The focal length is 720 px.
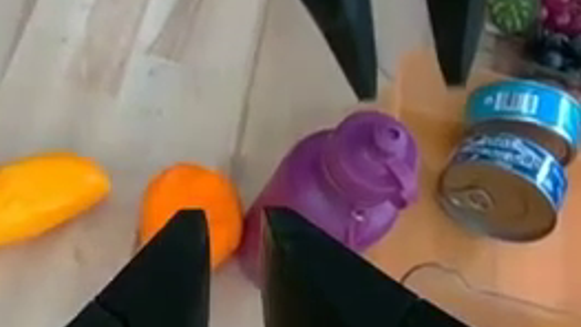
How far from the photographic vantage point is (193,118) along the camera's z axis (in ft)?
1.831

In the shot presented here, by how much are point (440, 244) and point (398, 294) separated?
0.511 meters

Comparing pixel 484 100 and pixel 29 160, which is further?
pixel 484 100

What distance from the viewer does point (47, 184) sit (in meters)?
0.456

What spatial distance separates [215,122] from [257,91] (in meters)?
0.047

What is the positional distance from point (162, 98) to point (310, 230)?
0.474m

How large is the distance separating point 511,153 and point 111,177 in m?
0.284

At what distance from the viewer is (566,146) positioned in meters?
0.558

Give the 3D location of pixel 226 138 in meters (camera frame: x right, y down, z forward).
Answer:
(-0.051, -0.020, 0.560)

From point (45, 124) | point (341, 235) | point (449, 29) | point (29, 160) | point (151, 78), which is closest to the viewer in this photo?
point (449, 29)

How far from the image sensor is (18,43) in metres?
0.537

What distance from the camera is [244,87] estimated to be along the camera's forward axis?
1.914ft

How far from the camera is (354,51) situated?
0.324 meters

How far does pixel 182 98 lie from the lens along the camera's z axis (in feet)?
1.846

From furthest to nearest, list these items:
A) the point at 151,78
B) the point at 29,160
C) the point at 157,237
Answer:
the point at 151,78
the point at 29,160
the point at 157,237

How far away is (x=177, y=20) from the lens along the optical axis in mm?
590

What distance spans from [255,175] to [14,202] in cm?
18.6

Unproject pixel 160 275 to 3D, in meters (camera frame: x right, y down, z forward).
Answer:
(-0.015, 0.012, 0.080)

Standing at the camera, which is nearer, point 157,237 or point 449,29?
point 157,237

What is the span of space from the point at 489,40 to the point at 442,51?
0.340 metres

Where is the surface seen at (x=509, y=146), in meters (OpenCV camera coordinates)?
(0.151, -0.013, 0.535)

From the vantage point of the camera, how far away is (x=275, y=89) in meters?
0.591

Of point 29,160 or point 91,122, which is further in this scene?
point 91,122
